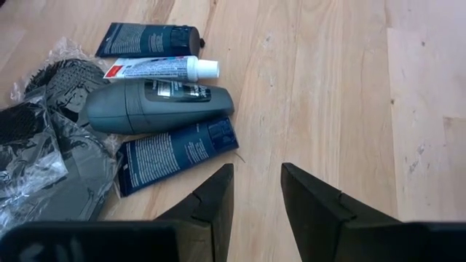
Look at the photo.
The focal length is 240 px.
<question>Along whichever side is longest, how long is the dark blue packet @ (161,155) in centimetres? Just the number.</question>
<answer>9.9</answer>
<question>Estimate how far from the lens the dark blue packet @ (161,155) is. In centimetres, please. Just the number.</question>
<answer>18.4</answer>
<question>Wider than 5 centimeters? I mean the dark blue packet @ (161,155).</question>
<answer>Nope</answer>
<question>distance from camera to the white tube @ (183,68) in centimetres? Just the number.</question>
<answer>20.7</answer>
